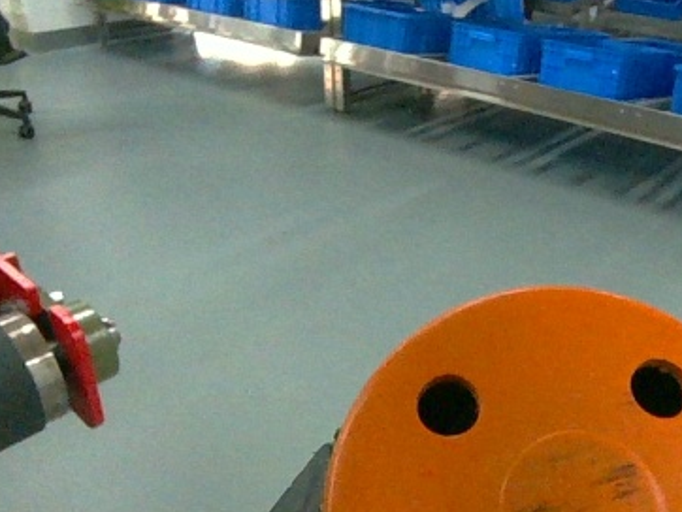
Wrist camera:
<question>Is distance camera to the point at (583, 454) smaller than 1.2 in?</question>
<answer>No</answer>
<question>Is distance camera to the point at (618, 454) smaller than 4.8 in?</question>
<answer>Yes</answer>
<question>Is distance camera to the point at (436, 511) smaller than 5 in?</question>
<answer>Yes</answer>
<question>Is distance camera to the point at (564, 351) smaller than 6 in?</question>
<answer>Yes</answer>
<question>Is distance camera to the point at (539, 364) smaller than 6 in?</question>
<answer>Yes</answer>
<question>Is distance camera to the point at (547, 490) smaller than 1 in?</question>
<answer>No</answer>
